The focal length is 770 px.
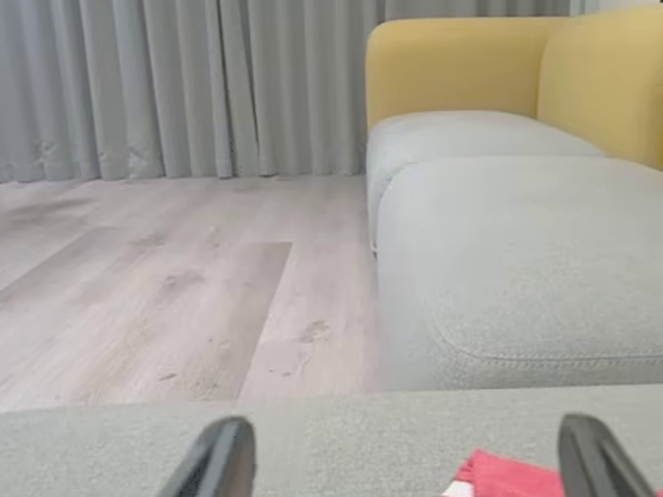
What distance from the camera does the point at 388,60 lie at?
2.88 meters

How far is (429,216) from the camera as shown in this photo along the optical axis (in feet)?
3.61

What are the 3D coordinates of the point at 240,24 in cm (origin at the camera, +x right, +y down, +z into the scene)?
(-39.7, -98.4, 368.4)

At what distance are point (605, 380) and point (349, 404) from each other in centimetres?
25.5

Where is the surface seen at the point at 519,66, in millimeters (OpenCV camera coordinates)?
(668, -635, 2788)

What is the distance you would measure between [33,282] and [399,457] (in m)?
1.93

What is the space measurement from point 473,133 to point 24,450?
5.835 feet

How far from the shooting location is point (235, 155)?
3814 mm

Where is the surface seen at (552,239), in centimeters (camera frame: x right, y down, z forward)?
(24.8, -1.0, 85.3)

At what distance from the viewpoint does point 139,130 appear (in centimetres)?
380.0

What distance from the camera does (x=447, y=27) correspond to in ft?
9.32

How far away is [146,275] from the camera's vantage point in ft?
7.02

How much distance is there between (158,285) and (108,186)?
1.72 m

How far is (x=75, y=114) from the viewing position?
3.79 metres

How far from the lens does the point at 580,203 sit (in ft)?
3.39

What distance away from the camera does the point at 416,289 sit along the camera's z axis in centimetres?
84.3

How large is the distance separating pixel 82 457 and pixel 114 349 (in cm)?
124.9

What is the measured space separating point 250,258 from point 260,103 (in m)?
1.64
